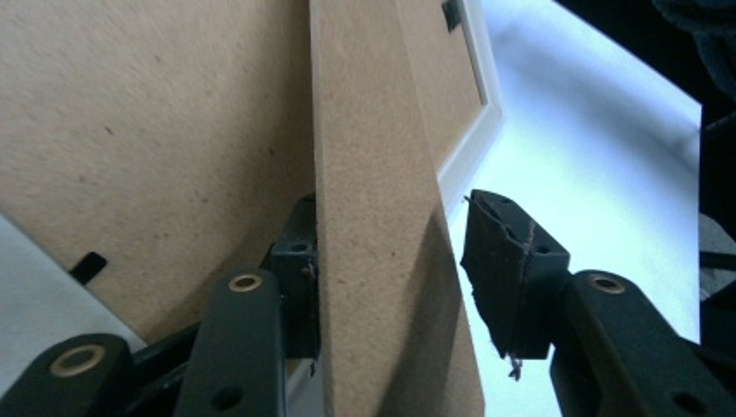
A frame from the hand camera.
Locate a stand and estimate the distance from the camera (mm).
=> x=382, y=261, 81 millimeters
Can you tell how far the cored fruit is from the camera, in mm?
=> Not in the image
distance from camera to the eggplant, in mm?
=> Not visible
